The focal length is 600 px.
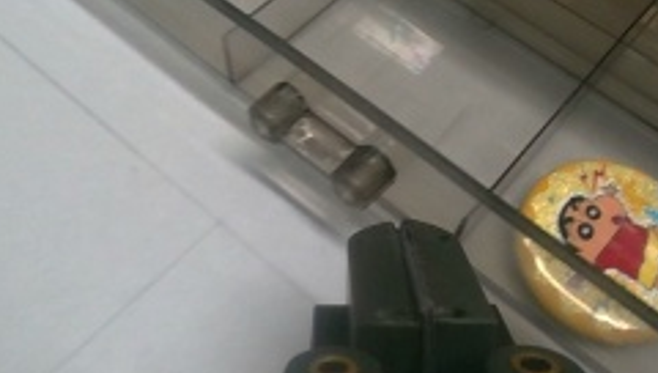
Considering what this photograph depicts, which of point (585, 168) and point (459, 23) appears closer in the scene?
point (585, 168)

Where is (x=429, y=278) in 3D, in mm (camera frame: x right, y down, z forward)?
(14, 13, 83)

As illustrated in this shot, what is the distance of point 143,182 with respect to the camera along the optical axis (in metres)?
0.146

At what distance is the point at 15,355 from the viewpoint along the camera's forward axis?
0.407ft

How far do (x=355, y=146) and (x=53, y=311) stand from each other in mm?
75

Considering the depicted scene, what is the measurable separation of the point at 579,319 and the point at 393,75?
0.080 metres

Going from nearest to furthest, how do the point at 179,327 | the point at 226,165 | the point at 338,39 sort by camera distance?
1. the point at 179,327
2. the point at 226,165
3. the point at 338,39

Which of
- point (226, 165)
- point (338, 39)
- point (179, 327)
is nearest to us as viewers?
point (179, 327)

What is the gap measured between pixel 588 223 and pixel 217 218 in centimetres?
8.7

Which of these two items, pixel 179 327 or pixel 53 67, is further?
pixel 53 67

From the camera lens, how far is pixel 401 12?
179mm

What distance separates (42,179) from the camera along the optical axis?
146 mm

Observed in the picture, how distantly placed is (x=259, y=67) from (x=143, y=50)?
0.136 ft

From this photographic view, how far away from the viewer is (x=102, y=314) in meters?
0.129

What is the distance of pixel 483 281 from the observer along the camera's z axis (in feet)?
0.449

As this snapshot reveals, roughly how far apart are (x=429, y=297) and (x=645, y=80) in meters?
0.120

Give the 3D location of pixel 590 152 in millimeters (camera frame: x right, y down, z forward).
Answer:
(69, -9, 156)

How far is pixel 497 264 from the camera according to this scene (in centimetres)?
13.9

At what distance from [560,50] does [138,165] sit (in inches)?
4.75

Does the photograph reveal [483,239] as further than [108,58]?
No

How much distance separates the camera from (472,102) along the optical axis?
16.3 centimetres

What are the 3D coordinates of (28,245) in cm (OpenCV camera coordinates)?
(-6.8, 1.4, 13.7)

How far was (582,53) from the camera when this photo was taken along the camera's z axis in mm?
170
